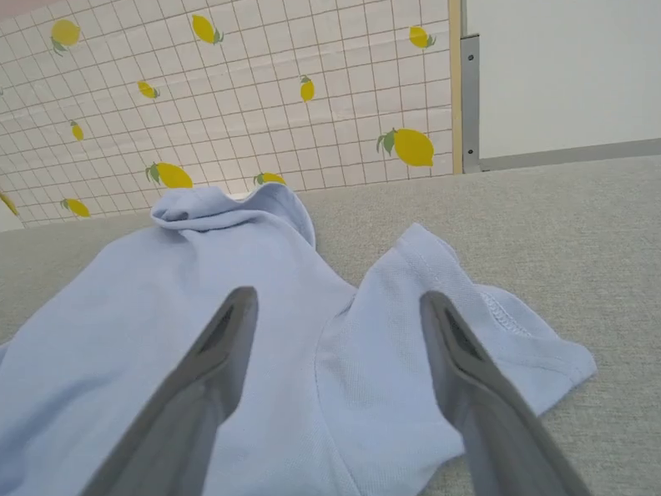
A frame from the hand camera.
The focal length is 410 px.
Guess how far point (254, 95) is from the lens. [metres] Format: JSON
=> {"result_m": 0.897}
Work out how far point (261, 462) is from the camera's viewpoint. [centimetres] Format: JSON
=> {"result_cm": 16.1}
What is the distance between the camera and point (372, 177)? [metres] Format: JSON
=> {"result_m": 0.958}
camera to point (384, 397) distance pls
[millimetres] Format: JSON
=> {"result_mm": 177}
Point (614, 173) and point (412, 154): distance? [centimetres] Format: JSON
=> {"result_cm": 57.6}
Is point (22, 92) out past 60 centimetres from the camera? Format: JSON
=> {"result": true}
